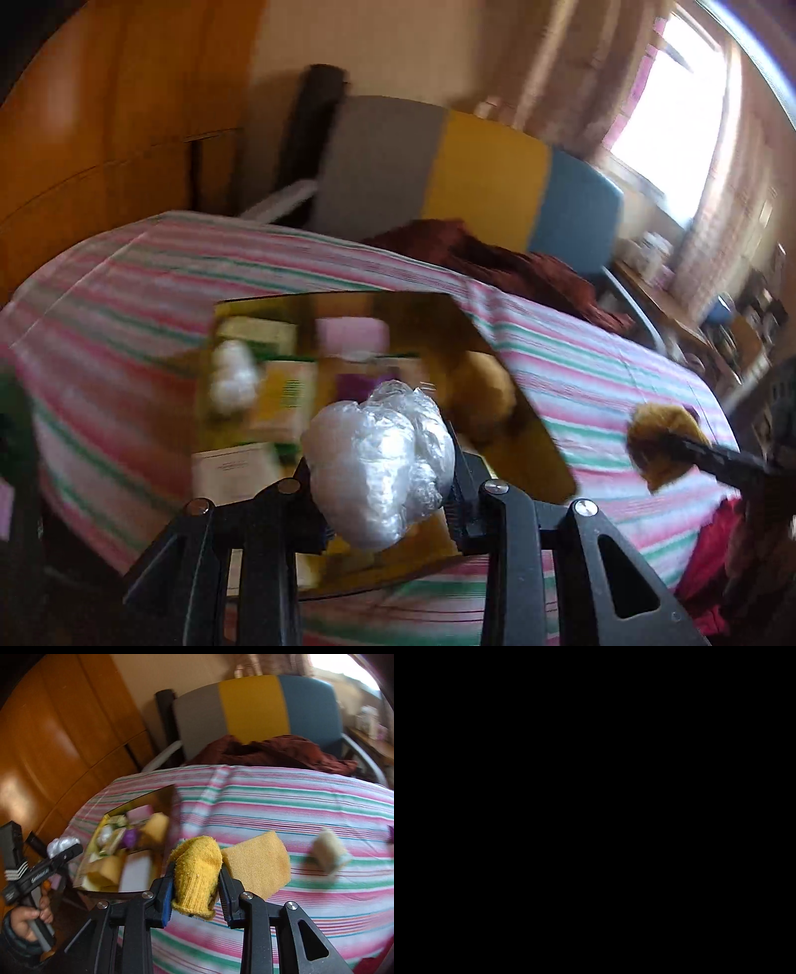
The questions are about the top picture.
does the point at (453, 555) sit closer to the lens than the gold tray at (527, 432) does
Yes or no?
yes

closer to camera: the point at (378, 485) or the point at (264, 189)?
the point at (378, 485)

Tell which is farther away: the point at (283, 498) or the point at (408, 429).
the point at (408, 429)

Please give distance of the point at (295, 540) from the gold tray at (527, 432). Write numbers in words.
twenty-five centimetres

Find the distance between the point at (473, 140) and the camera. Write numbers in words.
eighty-two centimetres

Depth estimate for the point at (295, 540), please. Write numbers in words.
six centimetres

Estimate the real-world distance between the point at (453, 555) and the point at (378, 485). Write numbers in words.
sixteen centimetres

